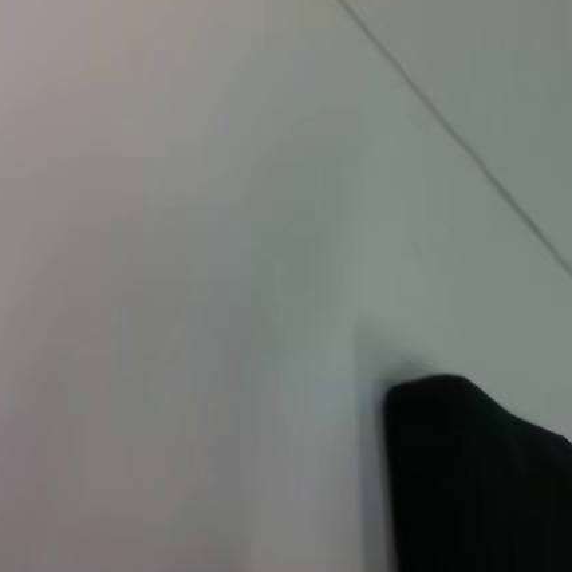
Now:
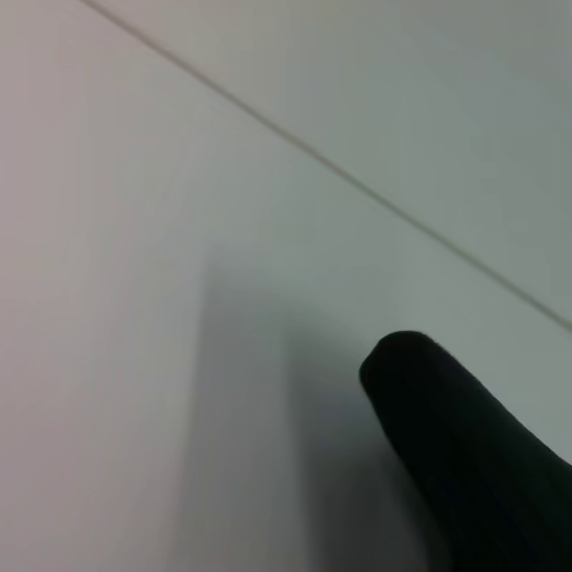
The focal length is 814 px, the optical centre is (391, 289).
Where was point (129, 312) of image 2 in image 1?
[113, 57]
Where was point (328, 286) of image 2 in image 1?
[312, 103]
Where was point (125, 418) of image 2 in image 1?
[96, 159]
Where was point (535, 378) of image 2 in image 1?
[488, 256]
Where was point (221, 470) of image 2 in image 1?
[185, 241]
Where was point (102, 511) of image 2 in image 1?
[63, 239]
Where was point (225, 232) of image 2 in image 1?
[219, 13]
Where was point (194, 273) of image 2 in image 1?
[183, 43]
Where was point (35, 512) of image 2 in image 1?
out of view
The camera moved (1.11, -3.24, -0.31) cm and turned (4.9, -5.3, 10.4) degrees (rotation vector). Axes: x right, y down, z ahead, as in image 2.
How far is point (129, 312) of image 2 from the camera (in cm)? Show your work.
Match in image 1: (113, 57)
Lens distortion: small
With the camera's turn undone = (113, 57) rotated by (-4.9, 5.3, -10.4) degrees = (169, 180)
Disparity in y = 180 - 312 = -132 px
Pixels from centre = 180 - 289 = -109 px
Depth = (focal length * move down - pixels from centre * move ahead) / disparity = (814 * (-3.24) - (-109) * (-0.31)) / (-132) = (-2637.36 - 33.79) / (-132) = -2671.15 / (-132) = 20.2 cm
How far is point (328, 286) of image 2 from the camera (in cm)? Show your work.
Match in image 1: (312, 103)
Lens distortion: small
With the camera's turn undone = (312, 103) rotated by (-4.9, 5.3, -10.4) degrees = (362, 186)
Disparity in y = 186 - 286 = -100 px
Pixels from centre = 186 - 289 = -103 px
Depth = (focal length * move down - pixels from centre * move ahead) / disparity = (814 * (-3.24) - (-103) * (-0.31)) / (-100) = (-2637.36 - 31.93) / (-100) = -2669.29 / (-100) = 26.7 cm
